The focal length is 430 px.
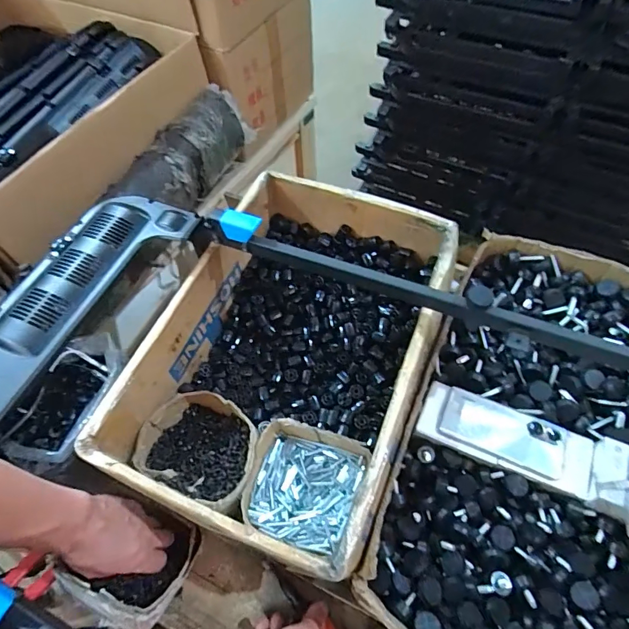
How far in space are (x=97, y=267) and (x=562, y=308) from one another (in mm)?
696

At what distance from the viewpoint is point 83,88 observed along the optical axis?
76.2 centimetres

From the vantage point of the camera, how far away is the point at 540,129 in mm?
1188

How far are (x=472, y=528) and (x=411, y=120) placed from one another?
122.5 centimetres

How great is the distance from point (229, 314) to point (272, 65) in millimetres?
584

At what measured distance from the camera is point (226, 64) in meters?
0.861

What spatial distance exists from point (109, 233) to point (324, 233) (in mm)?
362

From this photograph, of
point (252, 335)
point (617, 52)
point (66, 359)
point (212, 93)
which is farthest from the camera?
point (617, 52)

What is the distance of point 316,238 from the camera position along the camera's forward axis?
0.790 metres

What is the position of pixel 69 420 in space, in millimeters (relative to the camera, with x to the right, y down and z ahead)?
(-319, 138, 557)

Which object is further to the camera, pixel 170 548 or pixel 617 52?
pixel 617 52

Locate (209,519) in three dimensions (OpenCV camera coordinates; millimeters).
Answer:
(-114, 222, 464)

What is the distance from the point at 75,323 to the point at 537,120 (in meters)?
1.228

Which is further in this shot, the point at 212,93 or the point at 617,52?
the point at 617,52

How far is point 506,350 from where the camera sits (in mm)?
678

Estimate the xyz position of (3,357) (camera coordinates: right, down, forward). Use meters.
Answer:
(-0.377, 0.053, 0.518)

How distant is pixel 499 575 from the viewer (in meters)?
0.507

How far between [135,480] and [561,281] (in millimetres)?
678

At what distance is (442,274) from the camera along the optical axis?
621mm

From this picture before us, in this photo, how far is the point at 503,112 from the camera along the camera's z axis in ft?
3.939

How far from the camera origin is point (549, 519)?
54.7 cm

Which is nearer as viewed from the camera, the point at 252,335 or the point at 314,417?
the point at 314,417

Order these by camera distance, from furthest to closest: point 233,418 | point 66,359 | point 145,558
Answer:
1. point 233,418
2. point 66,359
3. point 145,558
